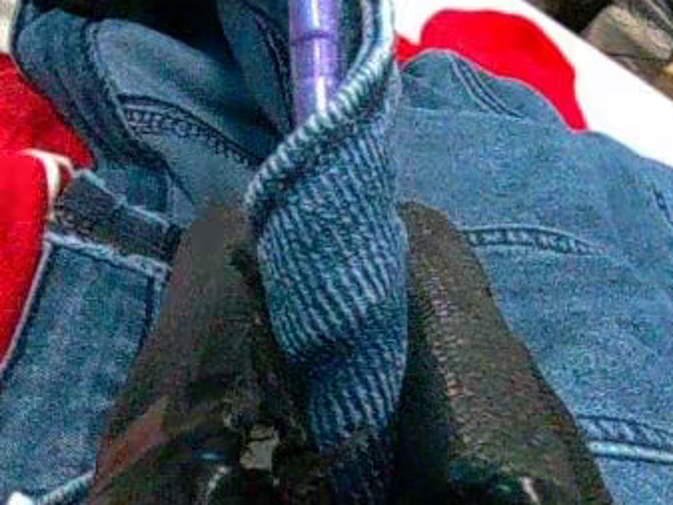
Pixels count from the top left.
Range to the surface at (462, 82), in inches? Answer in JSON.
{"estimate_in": 14.4}
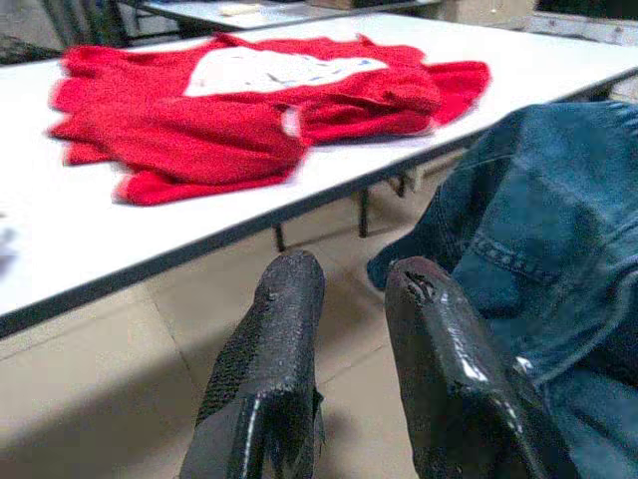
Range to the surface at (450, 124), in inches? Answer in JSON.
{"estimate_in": 17.0}
